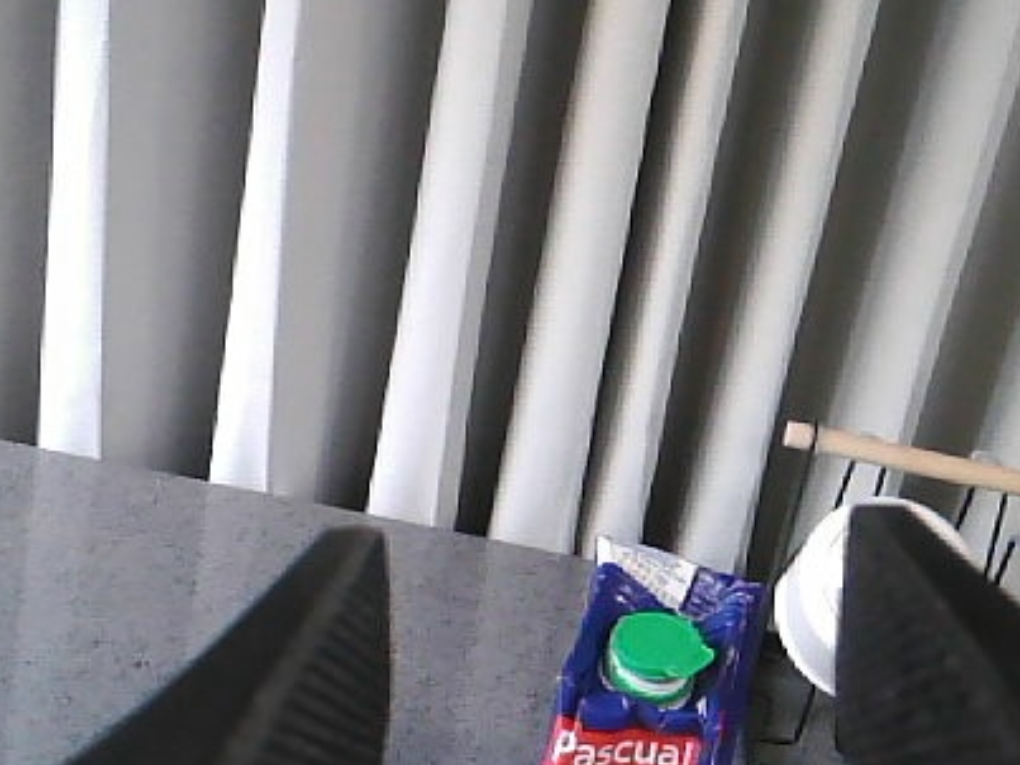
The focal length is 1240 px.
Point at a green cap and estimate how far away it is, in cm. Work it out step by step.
Position in the image: (656, 649)
Opposite edges: (608, 644), (704, 668)
Size in pixels = √((704 − 608)² + (668 − 644)²) = 99 px
Actual size ≈ 3.2 cm
Depth = focal length × actual size ÷ size in pixels = 1240 × 3.2 ÷ 99 = 40.1 cm
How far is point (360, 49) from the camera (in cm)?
76.2
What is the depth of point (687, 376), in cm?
83.2
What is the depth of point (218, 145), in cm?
81.3
